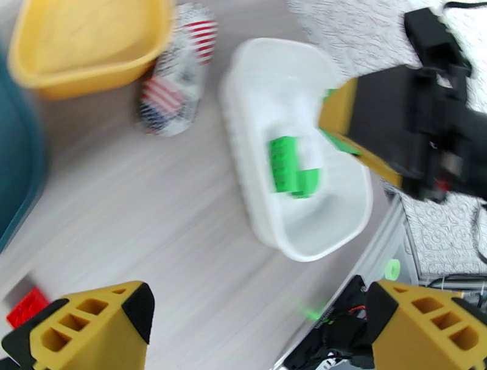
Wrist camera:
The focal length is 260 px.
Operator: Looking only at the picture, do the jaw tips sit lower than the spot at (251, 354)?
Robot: no
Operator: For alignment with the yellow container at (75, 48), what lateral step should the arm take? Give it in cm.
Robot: left: 19.3 cm
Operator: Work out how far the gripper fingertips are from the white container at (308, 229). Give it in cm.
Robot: 24.5 cm
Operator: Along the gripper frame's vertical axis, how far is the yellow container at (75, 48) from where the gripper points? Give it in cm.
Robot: up: 12.3 cm
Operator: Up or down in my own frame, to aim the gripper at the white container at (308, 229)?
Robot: down
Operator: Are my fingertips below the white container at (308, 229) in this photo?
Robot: yes
